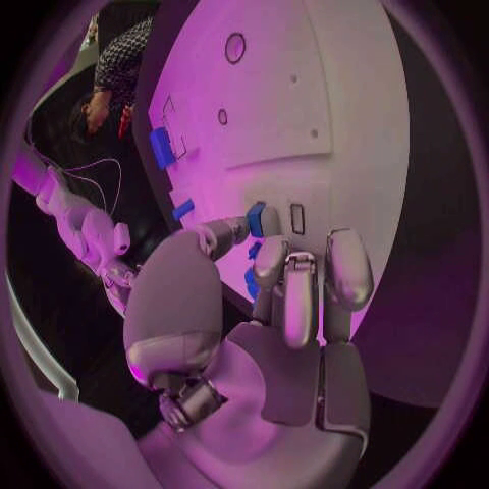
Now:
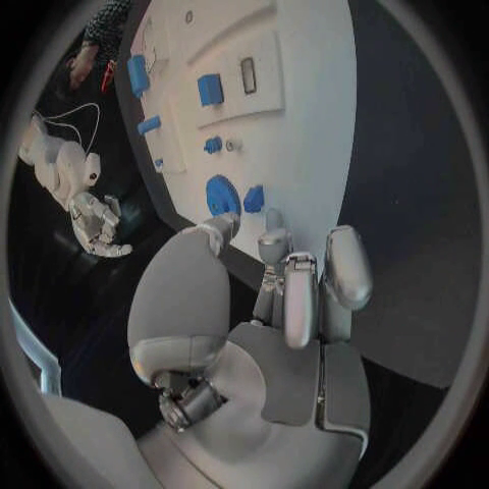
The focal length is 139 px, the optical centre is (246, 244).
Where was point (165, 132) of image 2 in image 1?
[199, 215]
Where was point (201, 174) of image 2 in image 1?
[238, 259]
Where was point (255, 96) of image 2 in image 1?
[303, 236]
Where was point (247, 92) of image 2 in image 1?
[295, 229]
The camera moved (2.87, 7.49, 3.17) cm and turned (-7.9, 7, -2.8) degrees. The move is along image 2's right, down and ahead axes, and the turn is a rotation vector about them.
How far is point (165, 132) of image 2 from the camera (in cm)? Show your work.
In image 1: (199, 215)
Lens distortion: too large to triangulate
Estimated depth ≈ 18.5 cm
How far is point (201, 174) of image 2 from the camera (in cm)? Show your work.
In image 1: (238, 259)
Lens distortion: too large to triangulate
Estimated depth ≈ 20.3 cm
